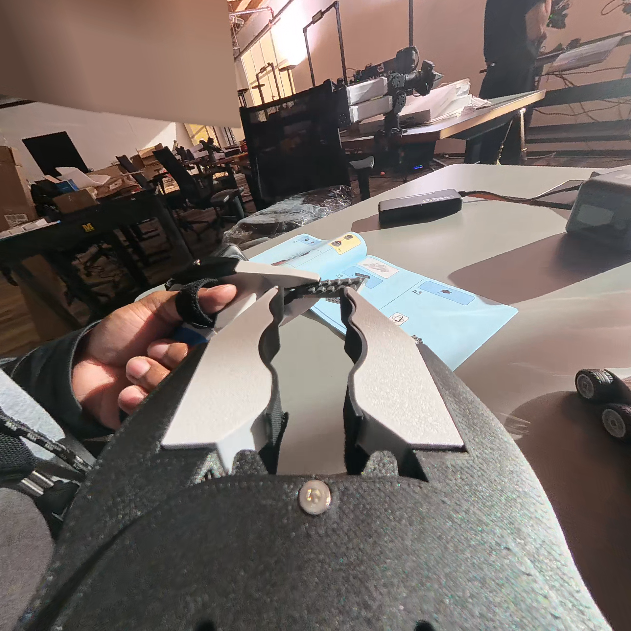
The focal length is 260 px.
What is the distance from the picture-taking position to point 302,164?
1.261 m

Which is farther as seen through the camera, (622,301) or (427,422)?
(622,301)

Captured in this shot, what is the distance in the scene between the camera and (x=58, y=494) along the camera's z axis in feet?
0.496

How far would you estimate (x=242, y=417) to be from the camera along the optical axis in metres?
0.069

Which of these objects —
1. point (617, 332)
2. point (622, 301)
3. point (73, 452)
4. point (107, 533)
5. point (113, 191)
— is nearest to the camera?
point (107, 533)

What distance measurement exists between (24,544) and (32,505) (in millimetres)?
17

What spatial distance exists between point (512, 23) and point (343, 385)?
2.411m

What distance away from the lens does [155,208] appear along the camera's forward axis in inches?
57.23

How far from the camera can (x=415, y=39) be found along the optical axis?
11.200 feet

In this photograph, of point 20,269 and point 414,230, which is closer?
point 414,230

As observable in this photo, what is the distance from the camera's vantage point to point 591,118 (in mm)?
2108

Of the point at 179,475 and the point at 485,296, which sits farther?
the point at 485,296

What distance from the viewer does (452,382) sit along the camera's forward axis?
81mm

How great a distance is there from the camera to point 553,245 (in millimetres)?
303

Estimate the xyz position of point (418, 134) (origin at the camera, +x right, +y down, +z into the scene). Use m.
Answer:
(0.403, -0.711, 1.038)

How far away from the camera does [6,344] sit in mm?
2230

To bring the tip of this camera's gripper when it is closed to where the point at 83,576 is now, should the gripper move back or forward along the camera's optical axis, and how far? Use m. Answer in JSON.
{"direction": "back", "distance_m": 0.110}

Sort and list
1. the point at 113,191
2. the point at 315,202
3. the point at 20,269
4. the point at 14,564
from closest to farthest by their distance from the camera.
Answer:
the point at 14,564, the point at 315,202, the point at 20,269, the point at 113,191

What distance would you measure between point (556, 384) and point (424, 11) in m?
4.953

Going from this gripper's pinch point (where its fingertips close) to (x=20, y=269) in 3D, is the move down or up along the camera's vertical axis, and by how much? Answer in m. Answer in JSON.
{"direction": "up", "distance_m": 0.223}

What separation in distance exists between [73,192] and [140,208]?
0.843 meters

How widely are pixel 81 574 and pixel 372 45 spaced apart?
18.453 ft

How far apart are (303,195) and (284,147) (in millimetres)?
315

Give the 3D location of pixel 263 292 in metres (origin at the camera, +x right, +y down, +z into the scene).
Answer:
(-0.038, -0.017, 0.194)

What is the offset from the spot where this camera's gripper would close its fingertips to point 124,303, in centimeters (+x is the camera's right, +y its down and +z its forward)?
(-164.4, -8.6, 212.6)

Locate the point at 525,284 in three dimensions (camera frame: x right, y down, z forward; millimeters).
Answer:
(208, -31, 263)

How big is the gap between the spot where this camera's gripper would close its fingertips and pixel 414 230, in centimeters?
32.3
